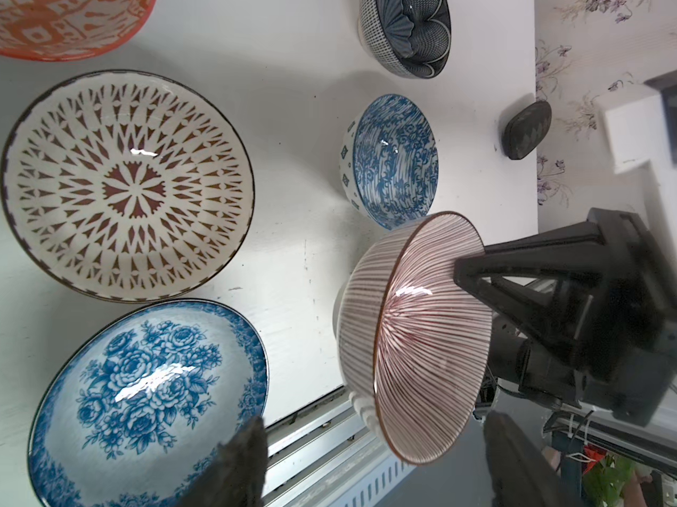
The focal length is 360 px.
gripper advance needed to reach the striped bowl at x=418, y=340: 4.1 inches.
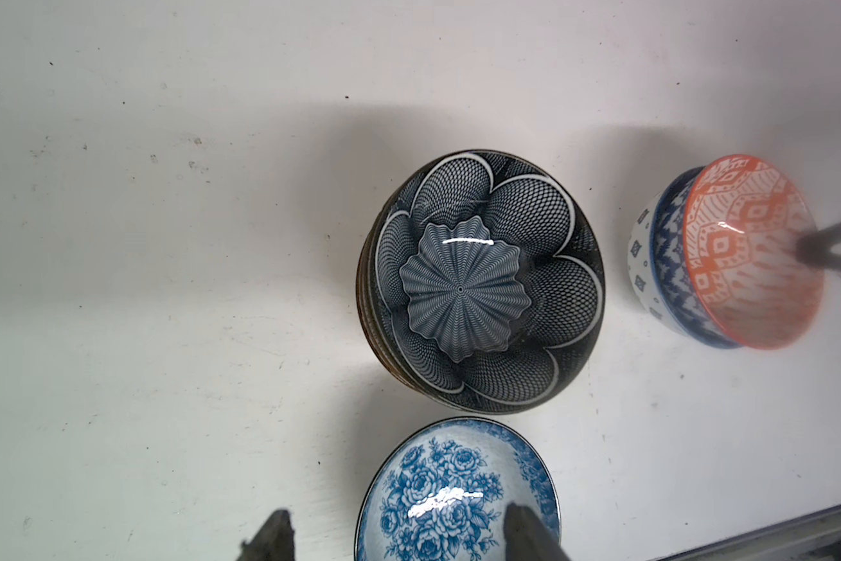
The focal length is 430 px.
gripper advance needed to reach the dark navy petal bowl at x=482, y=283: 6.0 inches.
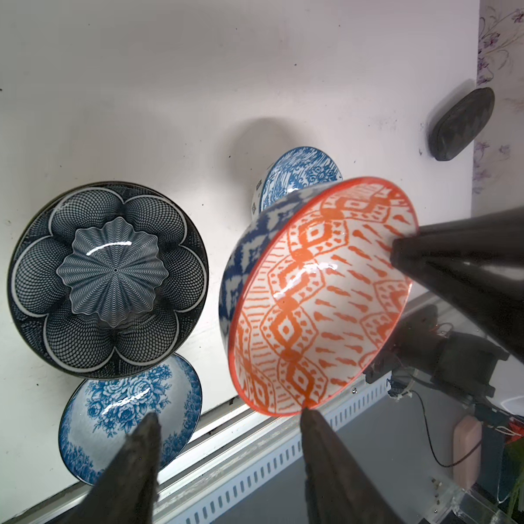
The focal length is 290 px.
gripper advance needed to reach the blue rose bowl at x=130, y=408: 5.4 inches.
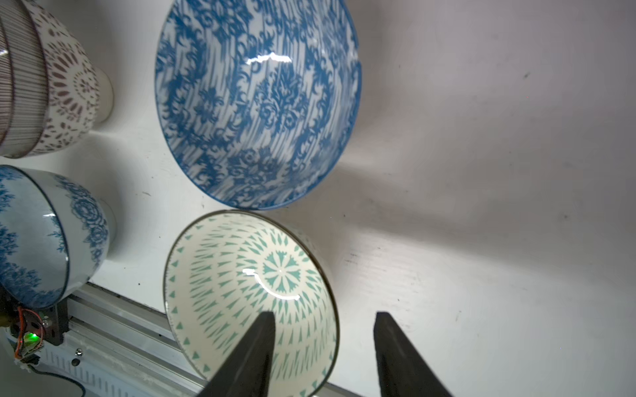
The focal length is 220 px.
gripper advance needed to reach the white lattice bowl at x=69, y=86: 4.1 inches.
